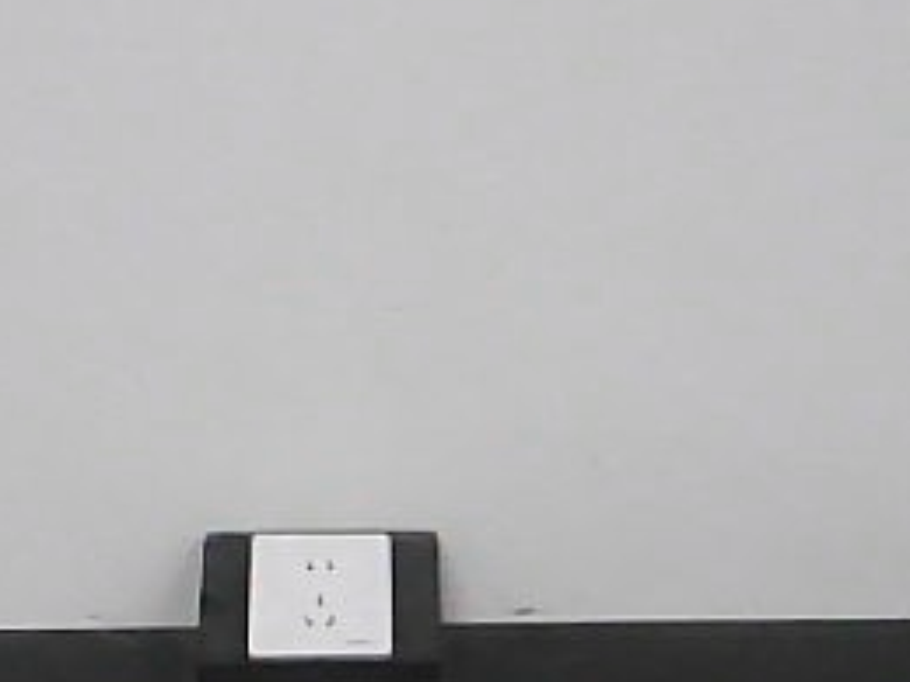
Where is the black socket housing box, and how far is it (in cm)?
(330, 613), 103.6 cm
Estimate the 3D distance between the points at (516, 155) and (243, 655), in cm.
33.2
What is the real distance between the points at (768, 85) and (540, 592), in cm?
34.0
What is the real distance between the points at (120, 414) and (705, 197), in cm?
37.2
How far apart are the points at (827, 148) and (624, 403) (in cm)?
19.0
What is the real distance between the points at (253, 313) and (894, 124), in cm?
38.8
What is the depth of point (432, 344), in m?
1.041
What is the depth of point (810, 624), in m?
1.114
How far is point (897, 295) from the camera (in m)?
1.033
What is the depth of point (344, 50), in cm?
96.3
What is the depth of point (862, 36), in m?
0.971
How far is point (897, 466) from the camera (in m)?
1.078
